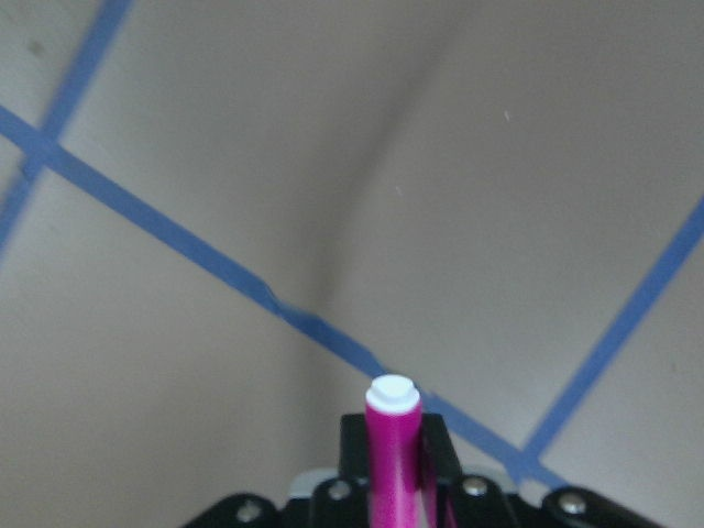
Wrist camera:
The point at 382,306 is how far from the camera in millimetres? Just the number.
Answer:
214
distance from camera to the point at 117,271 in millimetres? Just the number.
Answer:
213
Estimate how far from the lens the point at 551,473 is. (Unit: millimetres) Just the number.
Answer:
226
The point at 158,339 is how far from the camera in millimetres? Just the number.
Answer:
218
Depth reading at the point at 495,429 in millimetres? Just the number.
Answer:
223
